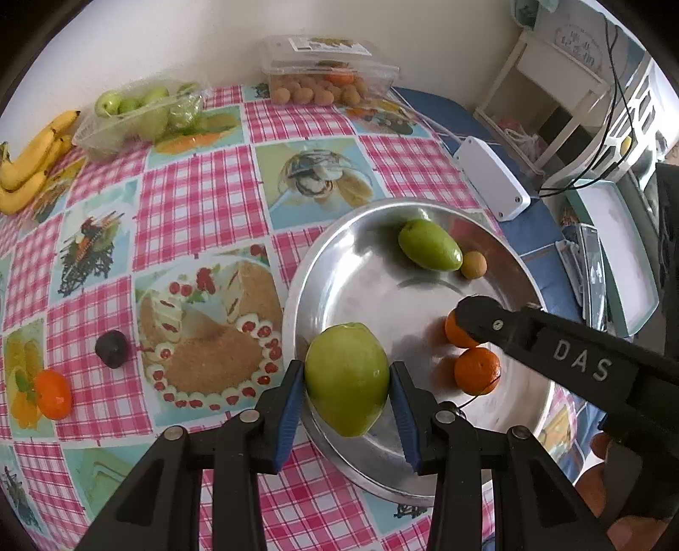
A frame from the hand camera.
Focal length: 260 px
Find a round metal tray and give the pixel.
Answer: column 335, row 254
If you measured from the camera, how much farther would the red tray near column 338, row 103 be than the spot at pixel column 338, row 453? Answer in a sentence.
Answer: There isn't a red tray in this view.
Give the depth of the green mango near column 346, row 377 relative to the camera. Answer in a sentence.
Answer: The green mango near column 346, row 377 sits about 10.0 centimeters away.
